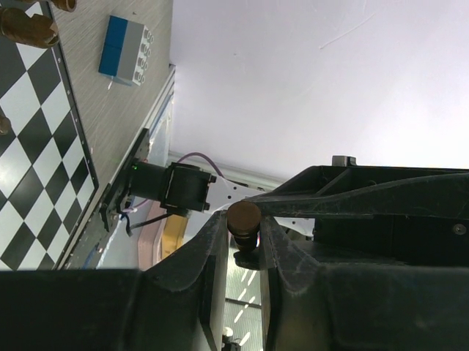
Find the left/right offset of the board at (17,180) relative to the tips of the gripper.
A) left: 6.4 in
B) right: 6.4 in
A) left: 6.4 in
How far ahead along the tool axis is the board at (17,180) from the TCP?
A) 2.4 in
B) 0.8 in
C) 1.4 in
A) 2.4 in
